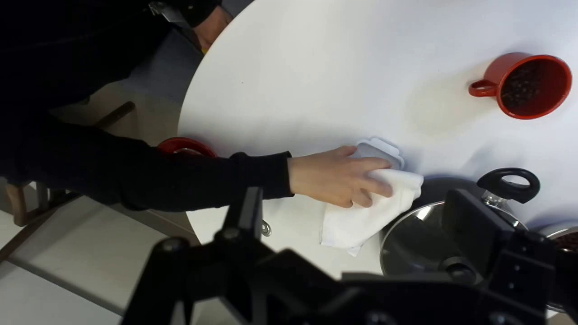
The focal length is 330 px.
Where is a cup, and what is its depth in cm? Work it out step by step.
Position in the image: (500, 68)
Edge pixels: (491, 63), (561, 102)
Size in pixels = √((561 - 491)² + (102 - 63)²) = 80 px
True size ≈ 11.5 cm
Depth = focal length · true size / size in pixels = 330 · 11.5 / 80 = 47.4 cm
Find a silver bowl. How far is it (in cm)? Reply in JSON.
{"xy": [559, 231], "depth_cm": 58.1}
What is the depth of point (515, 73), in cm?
53.3
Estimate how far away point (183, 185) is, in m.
0.518
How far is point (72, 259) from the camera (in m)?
1.501
